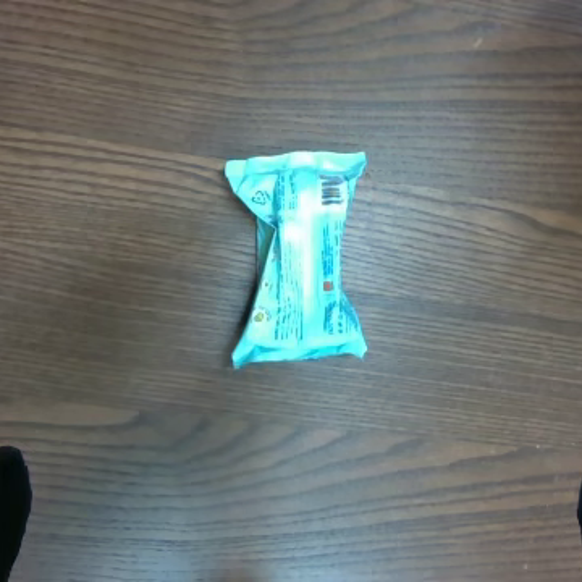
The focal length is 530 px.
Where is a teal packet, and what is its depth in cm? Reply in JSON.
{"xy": [296, 186], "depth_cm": 30.3}
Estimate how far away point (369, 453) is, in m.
0.344
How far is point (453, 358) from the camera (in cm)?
35.0
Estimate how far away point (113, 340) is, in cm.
32.4
